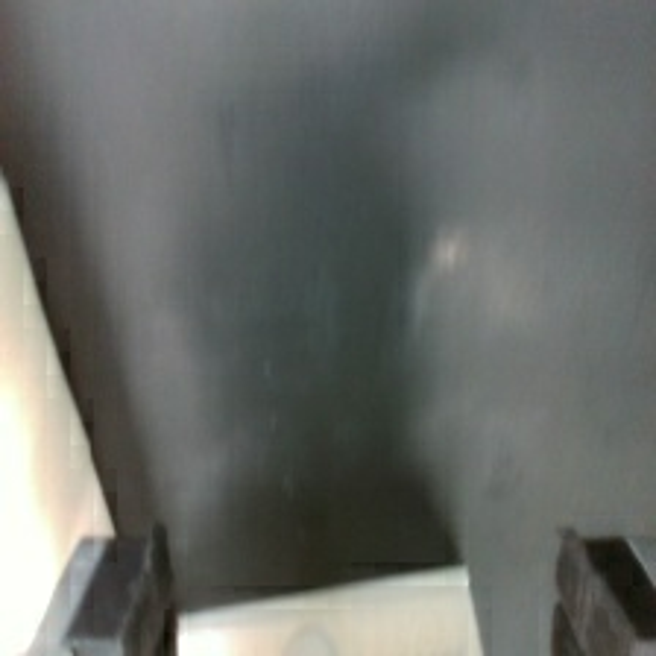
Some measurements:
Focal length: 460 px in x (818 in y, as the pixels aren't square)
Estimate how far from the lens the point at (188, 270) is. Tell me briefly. Approximately 116 mm.
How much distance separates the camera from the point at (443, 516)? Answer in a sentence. The point at (443, 516) sits about 155 mm away.
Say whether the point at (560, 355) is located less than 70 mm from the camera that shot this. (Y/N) N
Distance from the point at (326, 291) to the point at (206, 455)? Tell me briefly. approx 48 mm
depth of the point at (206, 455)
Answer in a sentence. The camera is 137 mm from the point at (206, 455).
